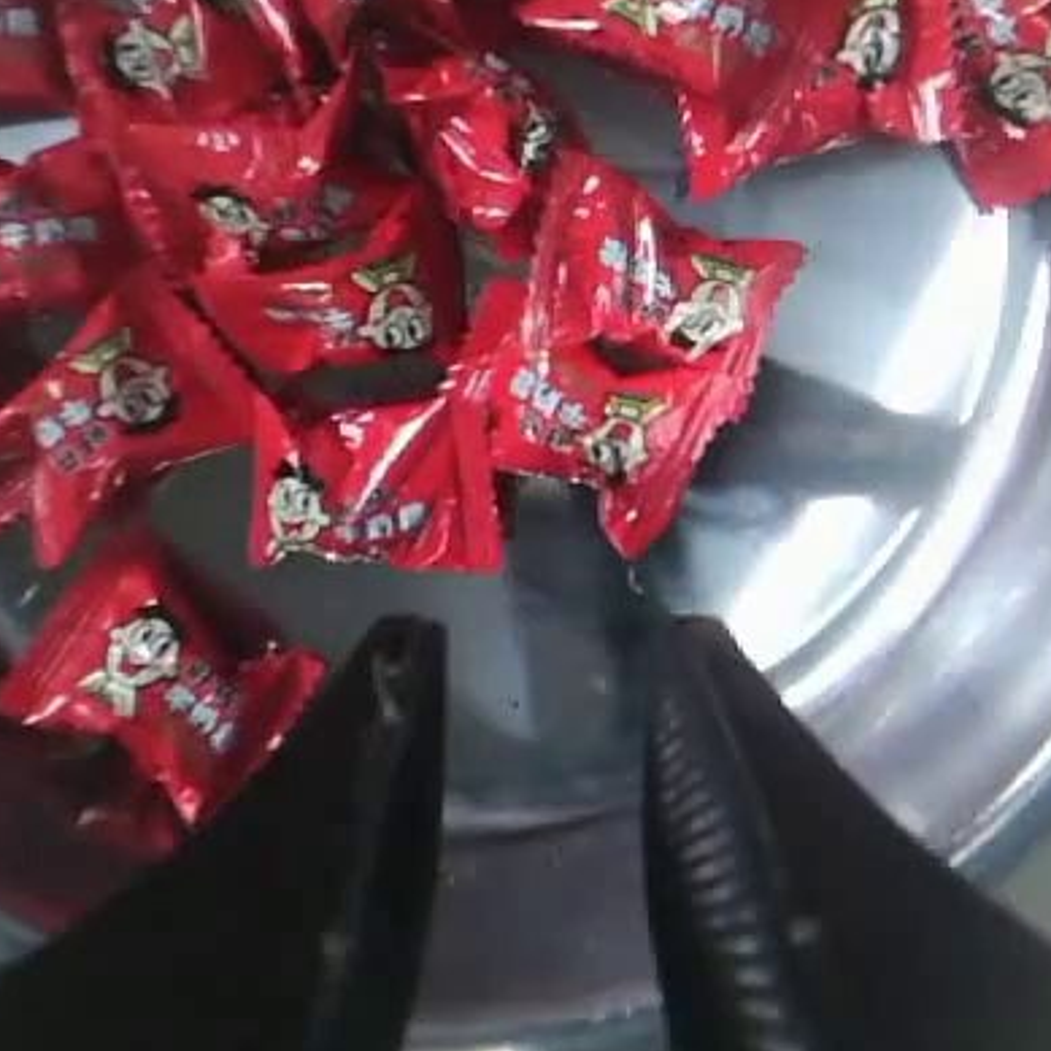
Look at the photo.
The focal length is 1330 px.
gripper aperture needed for the red candy at (385,482)? (Unit: inches)
Answer: 0.9
Give me a length estimate for the red candy at (385,482). (Unit: inches)
Answer: 1.4
Distance between the steel bowl at (973,520) and the red candy at (385,482) please
(Unit: inches)
Answer: 3.4
Depth reading at the red candy at (385,482)? (Unit: inches)
Answer: 7.6
